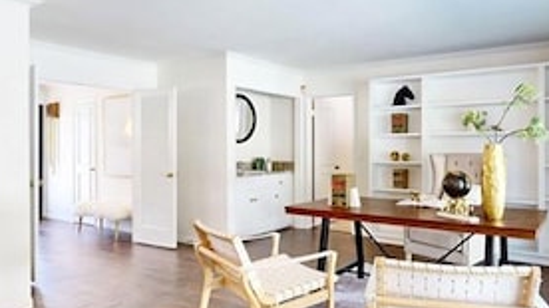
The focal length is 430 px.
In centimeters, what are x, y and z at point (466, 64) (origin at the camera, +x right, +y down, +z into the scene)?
(226, -104, 481)

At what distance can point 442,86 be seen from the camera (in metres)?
4.84

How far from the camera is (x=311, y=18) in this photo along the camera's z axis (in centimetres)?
360

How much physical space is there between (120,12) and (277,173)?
3189mm

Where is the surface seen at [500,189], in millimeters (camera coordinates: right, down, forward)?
(1439, 224, 2605)

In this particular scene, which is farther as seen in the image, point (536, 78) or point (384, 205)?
point (536, 78)

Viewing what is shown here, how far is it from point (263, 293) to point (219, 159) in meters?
3.00

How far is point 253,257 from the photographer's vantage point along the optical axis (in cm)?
481

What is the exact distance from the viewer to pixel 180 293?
366 cm

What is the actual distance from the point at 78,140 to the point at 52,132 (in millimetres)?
749

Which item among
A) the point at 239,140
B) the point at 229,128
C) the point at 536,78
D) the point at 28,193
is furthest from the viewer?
the point at 239,140

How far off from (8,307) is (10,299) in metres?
0.05

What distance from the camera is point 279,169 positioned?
6.30 m

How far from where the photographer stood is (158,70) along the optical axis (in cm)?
572

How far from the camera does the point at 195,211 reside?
5.45 m

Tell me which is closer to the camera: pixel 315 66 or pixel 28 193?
pixel 28 193

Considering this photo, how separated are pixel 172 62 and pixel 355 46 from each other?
7.69 ft

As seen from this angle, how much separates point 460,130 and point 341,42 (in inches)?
66.8

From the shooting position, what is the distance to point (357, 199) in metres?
3.36

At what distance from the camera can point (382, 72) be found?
5.45 metres

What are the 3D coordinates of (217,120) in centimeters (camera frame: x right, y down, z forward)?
(-61, -40, 516)

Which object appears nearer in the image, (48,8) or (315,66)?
(48,8)

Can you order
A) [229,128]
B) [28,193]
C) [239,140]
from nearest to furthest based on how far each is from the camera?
1. [28,193]
2. [229,128]
3. [239,140]
